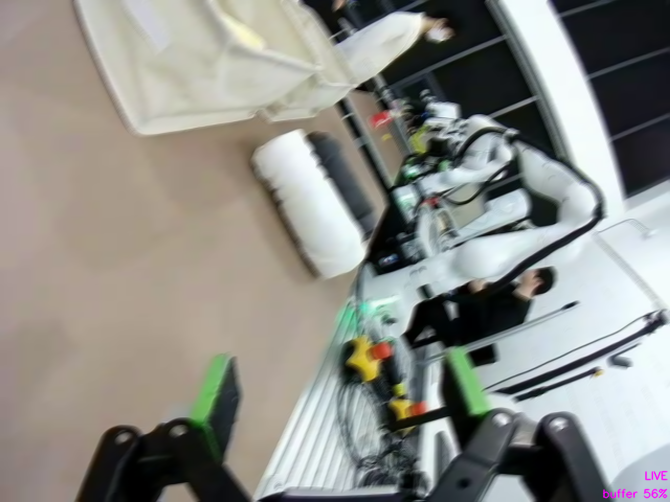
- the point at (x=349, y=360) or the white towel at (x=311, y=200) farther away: the point at (x=349, y=360)
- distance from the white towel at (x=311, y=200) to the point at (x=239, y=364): 243 millimetres
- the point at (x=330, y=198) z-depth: 510 millimetres
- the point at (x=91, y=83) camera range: 280 millimetres
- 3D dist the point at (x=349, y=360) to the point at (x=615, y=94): 4448 millimetres
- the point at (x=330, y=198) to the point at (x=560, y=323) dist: 3145 millimetres
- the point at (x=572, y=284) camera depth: 3178 millimetres
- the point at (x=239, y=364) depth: 338 millimetres
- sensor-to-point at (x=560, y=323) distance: 2862 millimetres
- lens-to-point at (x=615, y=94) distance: 3166 millimetres
